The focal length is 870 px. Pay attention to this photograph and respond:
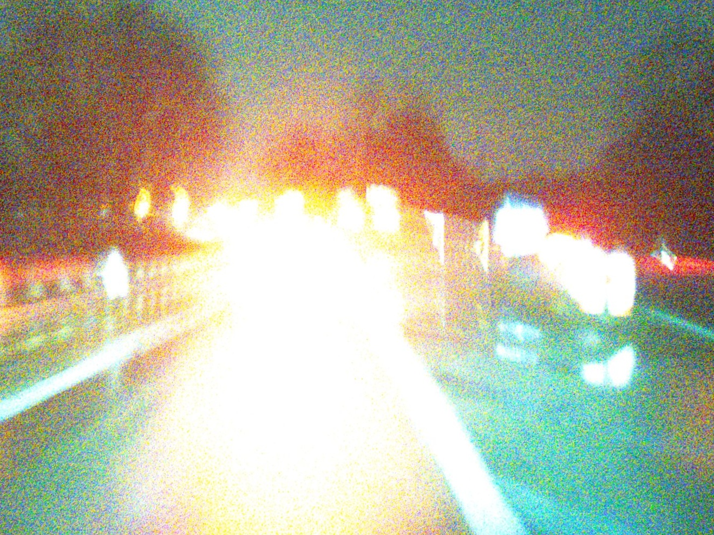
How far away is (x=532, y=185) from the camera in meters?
32.7

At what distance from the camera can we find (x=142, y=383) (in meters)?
9.49

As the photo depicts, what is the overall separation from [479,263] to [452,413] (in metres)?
25.7

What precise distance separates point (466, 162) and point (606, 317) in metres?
15.3

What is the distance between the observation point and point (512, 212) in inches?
1289

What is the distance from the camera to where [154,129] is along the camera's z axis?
3202 centimetres

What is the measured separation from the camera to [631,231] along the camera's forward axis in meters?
18.4

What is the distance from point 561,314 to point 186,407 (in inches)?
563

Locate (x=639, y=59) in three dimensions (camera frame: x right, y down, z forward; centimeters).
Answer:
(578, -407, 1789)

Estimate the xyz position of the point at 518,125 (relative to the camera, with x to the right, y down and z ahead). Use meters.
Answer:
(6.01, -5.04, 32.41)

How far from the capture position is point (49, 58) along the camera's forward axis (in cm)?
2900

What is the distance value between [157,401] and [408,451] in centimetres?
305

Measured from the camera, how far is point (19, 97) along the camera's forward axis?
99.9 feet

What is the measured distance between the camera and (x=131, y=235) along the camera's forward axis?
39725 millimetres

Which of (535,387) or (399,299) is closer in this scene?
(535,387)

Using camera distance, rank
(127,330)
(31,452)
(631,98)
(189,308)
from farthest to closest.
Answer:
(189,308), (631,98), (127,330), (31,452)

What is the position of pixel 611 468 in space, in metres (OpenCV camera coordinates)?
(1.78, 1.34, 6.17)

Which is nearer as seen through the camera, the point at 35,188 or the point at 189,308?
the point at 189,308

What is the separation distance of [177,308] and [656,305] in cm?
1062

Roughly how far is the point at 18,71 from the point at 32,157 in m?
3.50

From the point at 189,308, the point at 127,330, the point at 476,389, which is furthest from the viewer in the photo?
the point at 189,308

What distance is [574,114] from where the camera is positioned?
18322mm

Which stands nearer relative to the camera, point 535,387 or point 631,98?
point 535,387
